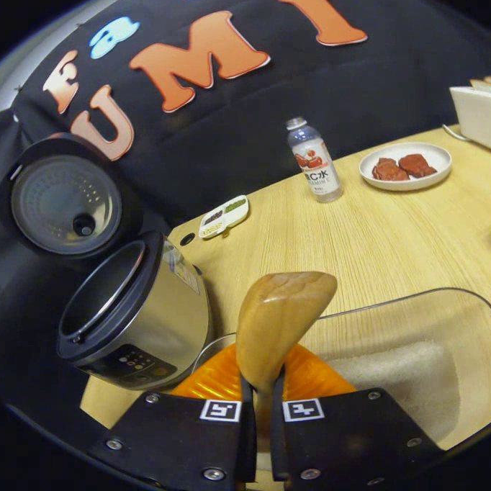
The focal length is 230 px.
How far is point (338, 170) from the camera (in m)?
0.552
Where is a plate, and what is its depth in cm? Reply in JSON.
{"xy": [406, 167], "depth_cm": 38.0}
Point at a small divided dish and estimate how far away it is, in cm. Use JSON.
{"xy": [224, 216], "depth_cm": 61.9}
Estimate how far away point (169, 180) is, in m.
0.729
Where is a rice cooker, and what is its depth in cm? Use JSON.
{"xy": [136, 314], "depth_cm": 17.4}
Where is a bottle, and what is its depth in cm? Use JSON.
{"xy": [314, 160], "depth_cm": 39.0}
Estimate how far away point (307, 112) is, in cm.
54.3
